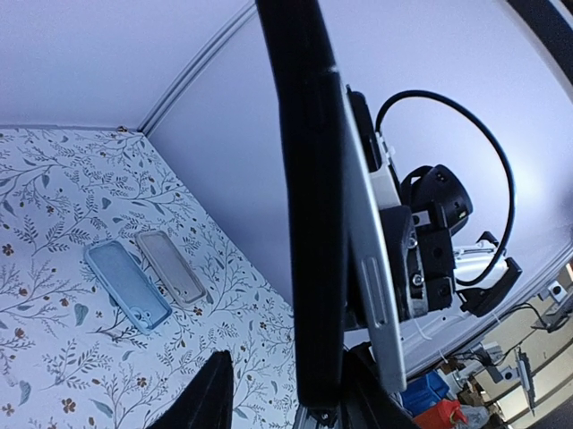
forward distance from the jaw tips along the gripper's axis to the pale blue rubbery phone case @ (x=124, y=281): 25.1 centimetres
the pale blue rubbery phone case @ (x=124, y=281) left/right of gripper: left
